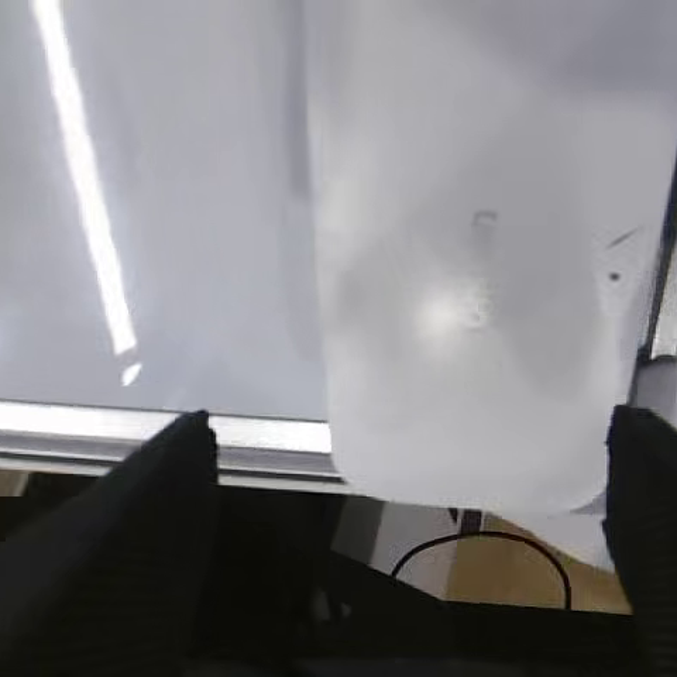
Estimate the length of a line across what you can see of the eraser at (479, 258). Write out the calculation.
Physical size ≈ 6.0 cm
Endpoints: (315, 258), (653, 258)
Apparent size = 653 - 315 = 338 px
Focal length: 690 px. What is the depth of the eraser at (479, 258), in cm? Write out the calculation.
Distance = focal length · physical size / apparent size = 690 · 6.0 / 338 = 12.2 cm
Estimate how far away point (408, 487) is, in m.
0.16
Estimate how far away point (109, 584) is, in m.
0.07
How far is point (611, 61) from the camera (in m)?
0.11
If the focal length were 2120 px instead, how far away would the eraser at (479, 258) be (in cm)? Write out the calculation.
Distance = focal length · physical size / apparent size = 2120 · 6.0 / 338 = 37.6 cm
